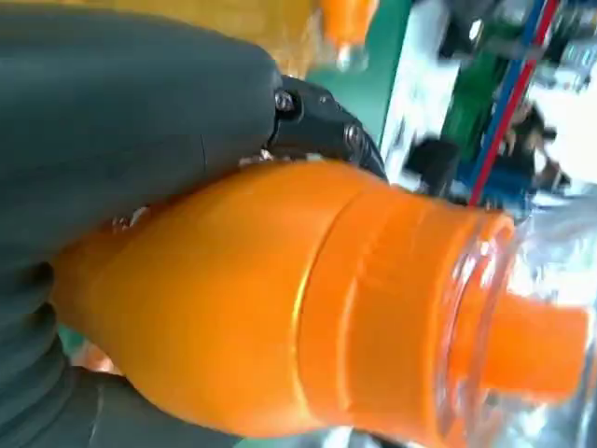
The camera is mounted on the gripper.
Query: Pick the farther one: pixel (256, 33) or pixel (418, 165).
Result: pixel (418, 165)
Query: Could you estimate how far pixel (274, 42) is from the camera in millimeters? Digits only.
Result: 431
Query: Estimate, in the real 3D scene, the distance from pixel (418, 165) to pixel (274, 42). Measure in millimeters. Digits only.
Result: 642
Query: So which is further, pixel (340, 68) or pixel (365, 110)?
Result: pixel (365, 110)
